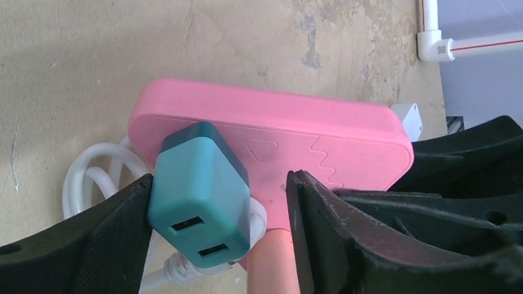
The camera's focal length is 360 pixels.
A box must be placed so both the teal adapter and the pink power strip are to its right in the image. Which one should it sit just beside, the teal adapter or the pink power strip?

The teal adapter

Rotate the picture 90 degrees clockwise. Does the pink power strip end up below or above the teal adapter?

Below

